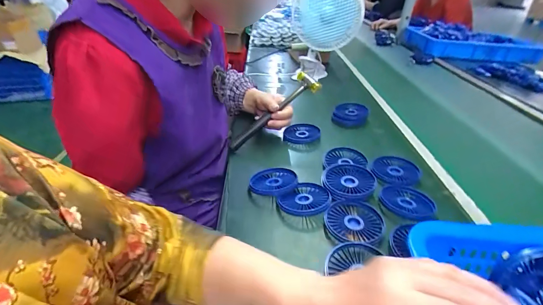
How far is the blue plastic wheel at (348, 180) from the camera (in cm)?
51.6
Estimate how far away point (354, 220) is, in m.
0.448
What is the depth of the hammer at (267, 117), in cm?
65.2
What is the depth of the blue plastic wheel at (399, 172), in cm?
55.8
